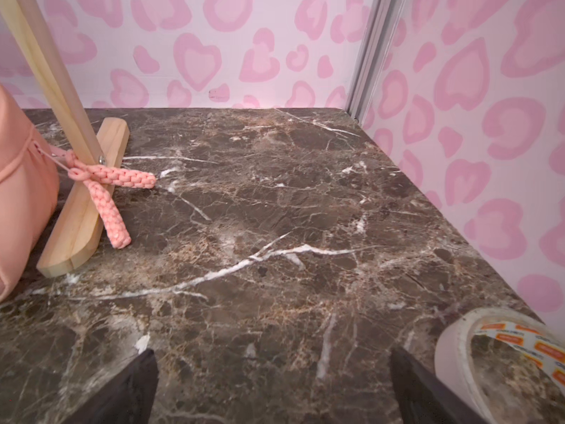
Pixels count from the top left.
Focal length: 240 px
Aligning the fingers with the peach strap at column 94, row 175, as seen in the wrist camera, takes a vertical move of 1.7 cm up.
The along-axis distance from the fingertips to the peach strap at column 94, row 175 works out to 15.0 cm.
Horizontally, the peach strap at column 94, row 175 is offset from the gripper to the left.
